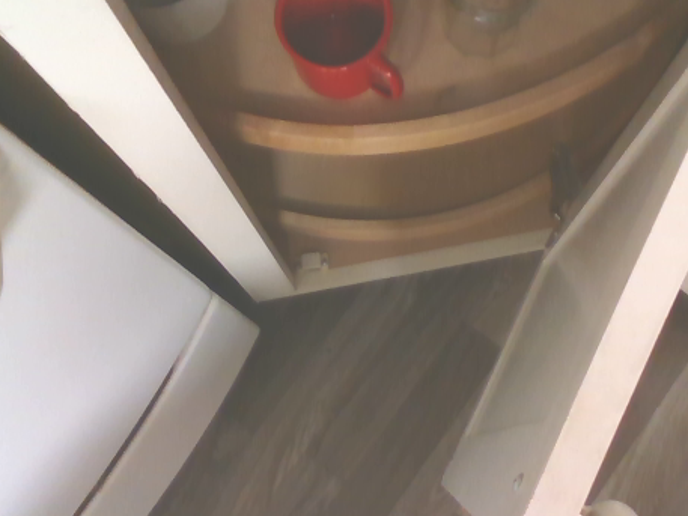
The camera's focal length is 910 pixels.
- Which is nearer in depth, the spot at pixel (82, 106) or the curved wooden shelf at (449, 121)?
- The spot at pixel (82, 106).
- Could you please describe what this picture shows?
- The picture looks down at an open cabinet with curved wooden-edged shelves holding a mug and some other items, beside a white appliance-like object on a dark wood-look floor.
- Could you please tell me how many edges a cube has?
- A cube has twelve edges.
- Estimate how far from the lens the red mug at (337, 27) is.
- About 77.3 cm.
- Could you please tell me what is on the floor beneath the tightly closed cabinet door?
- The cabinet door is actually open, and the floor below it looks bare.
